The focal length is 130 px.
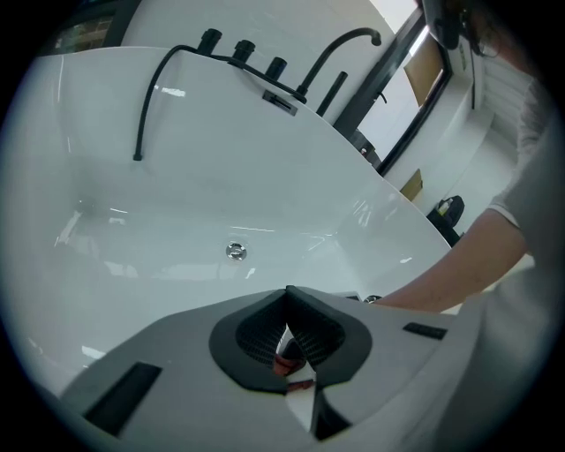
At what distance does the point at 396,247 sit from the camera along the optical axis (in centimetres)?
51.2

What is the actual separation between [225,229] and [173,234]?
0.156m

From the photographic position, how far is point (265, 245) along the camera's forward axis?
46.2cm

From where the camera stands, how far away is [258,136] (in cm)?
31.5

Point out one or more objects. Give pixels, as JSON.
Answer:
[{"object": "black faucet", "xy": [330, 49]}]

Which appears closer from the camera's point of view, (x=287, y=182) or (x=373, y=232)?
(x=287, y=182)

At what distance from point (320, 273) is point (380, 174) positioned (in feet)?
4.800

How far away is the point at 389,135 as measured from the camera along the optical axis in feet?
3.163

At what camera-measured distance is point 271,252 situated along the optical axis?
458 mm

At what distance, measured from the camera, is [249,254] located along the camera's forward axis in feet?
1.342

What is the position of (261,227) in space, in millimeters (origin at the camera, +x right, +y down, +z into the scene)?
(-77, 11, 496)

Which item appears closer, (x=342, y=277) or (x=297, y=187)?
(x=297, y=187)

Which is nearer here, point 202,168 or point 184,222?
point 202,168

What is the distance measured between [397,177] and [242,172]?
1.655 meters

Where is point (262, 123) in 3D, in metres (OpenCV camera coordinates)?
(-0.051, -0.265, 0.298)

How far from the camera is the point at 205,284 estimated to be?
11.33 inches

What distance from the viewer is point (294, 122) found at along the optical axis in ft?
1.066

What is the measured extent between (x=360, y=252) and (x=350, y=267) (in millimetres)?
95
